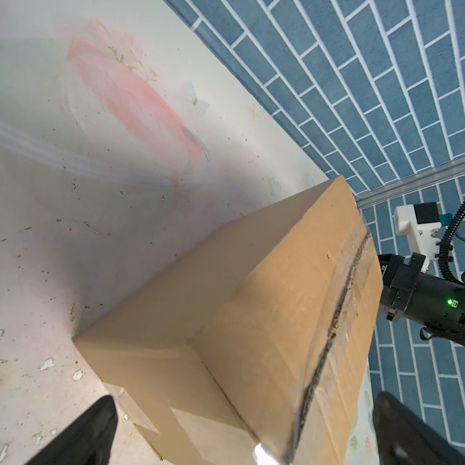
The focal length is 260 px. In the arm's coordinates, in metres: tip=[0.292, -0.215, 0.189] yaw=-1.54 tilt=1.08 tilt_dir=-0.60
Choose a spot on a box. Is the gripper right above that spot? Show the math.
Box: pixel (233, 349)
Going straight down, the gripper lands at: (69, 377)
Error right in the image ~ 0.005 m
Error up in the image ~ 0.018 m
Image right, in the arm's axes = (cos(yaw), sin(yaw)) = (cos(-1.54), sin(-1.54)) = (0.031, -1.000)
Image up, in the arm's axes = (-sin(yaw), cos(yaw)) = (1.000, 0.031)
Move = error right * image right + error up * image up = 0.005 * (0.031, -1.000) + 0.018 * (1.000, 0.031) = (0.018, -0.004) m
New position = tip + move = (0.292, -0.215) + (0.018, -0.004) = (0.310, -0.219) m
Distance to move = sqrt(0.018**2 + (-0.004)**2) = 0.018 m
Lined up (within 0.02 m)? 0.018 < 0.02, so yes
